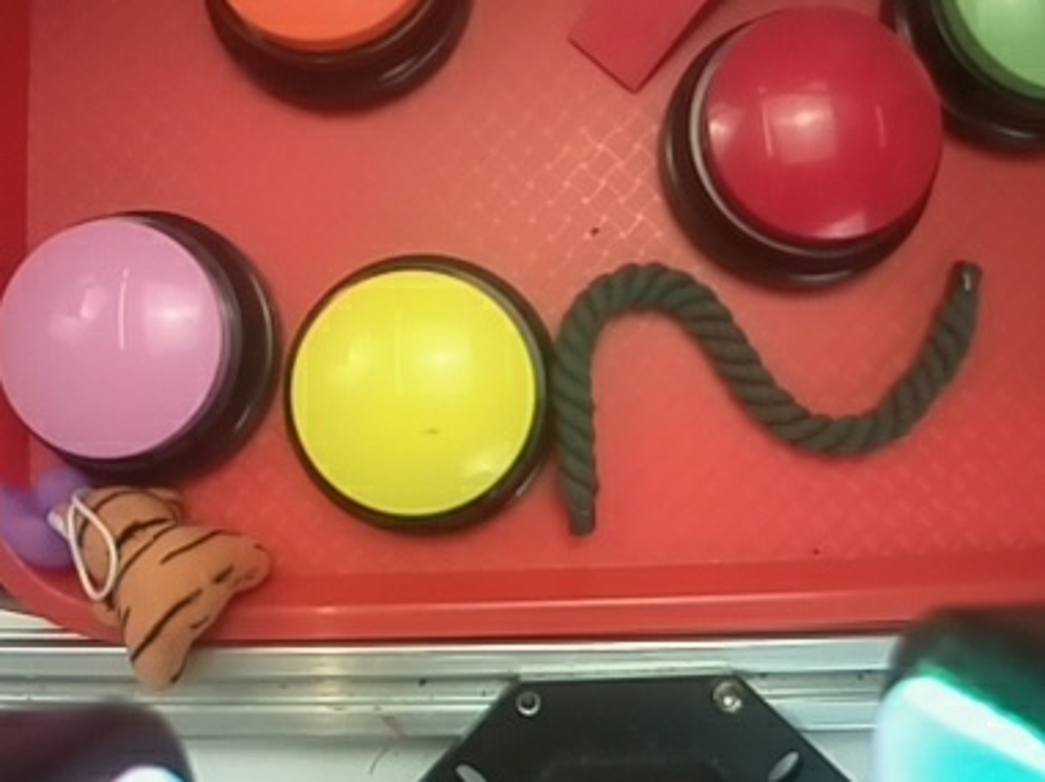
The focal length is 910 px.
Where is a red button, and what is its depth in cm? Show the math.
Position in the image: (818, 127)
Opposite edges: (695, 133), (942, 133)
Span in the image = 942 − 695 = 247 px
True span ≈ 7.5 cm
Depth = focal length × true span ÷ span in the image = 910 × 7.5 ÷ 247 = 27.6 cm
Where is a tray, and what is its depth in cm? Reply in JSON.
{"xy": [541, 174], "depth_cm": 29.6}
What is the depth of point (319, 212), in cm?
29.6
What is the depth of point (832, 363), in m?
0.295
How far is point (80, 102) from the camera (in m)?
0.296
